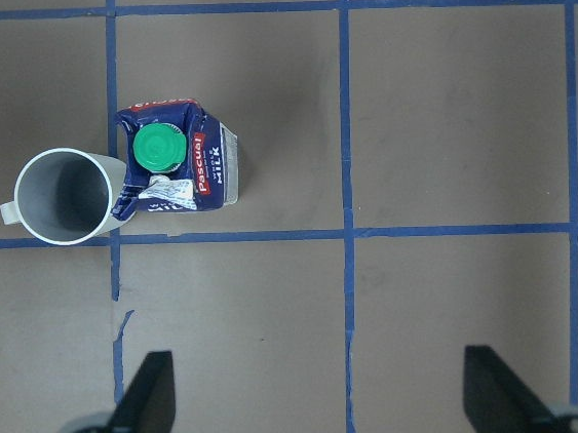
Q1. Looking at this photo, what's the depth of the cup at (63, 198) (inches)? Reply in plain English.
A1. The camera is separated from the cup at (63, 198) by 19.0 in.

Q2. How far must I push the gripper forward so the fingertips line up with the milk at (179, 166) (inches)? Reply in plain English.
A2. Along the gripper's pointing direction, the milk at (179, 166) lies ahead of the fingertips by 6.3 in.

Q3. Compute the lateral displacement of the milk at (179, 166) from the center of the fingertips. Use inches. Reply in plain English.
A3. Measured left/right from the fingertips, the milk at (179, 166) sits 3.1 in to the left.

Q4. How far should the hand move laterally to line up with the cup at (63, 198) (inches)? Reply in plain English.
A4. Measured left/right from the fingertips, the cup at (63, 198) sits 9.2 in to the left.

